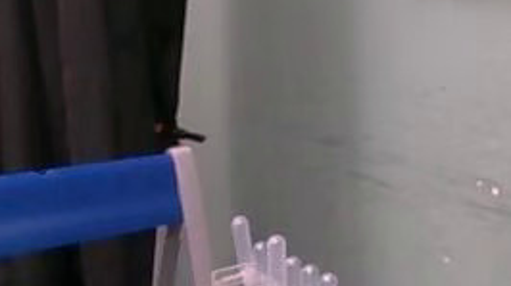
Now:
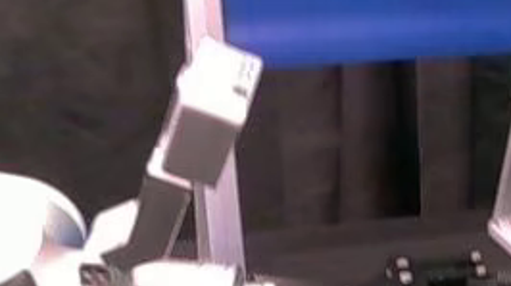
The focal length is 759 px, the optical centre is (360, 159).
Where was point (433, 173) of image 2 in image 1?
out of view
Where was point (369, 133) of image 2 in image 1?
[39, 281]
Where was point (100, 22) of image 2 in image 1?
out of view
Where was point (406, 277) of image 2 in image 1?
out of view
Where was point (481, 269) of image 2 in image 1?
out of view
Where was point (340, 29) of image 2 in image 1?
out of view
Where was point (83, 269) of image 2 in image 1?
out of view
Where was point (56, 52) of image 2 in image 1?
out of view
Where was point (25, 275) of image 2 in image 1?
out of view
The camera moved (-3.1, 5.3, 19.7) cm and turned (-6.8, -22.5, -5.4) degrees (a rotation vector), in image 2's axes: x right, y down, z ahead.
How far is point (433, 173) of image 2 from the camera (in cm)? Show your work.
Match in image 1: out of view, so can't triangulate
Depth ≈ 94.8 cm
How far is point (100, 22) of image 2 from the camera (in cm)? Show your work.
Match in image 1: out of view, so can't triangulate
Depth ≈ 115.7 cm
